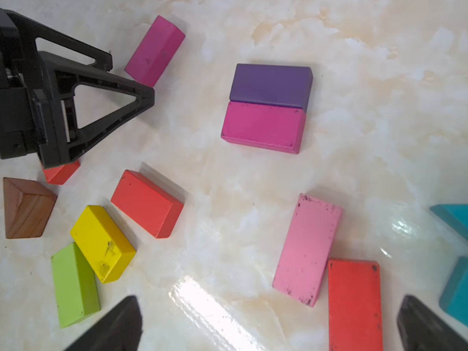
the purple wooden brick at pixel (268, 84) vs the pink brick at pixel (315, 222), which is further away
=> the purple wooden brick
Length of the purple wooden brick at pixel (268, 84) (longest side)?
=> about 6.2 cm
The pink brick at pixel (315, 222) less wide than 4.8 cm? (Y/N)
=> Y
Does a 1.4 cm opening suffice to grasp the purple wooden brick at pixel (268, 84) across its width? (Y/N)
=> N
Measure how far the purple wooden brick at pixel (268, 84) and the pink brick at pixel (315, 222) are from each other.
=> about 10.0 cm
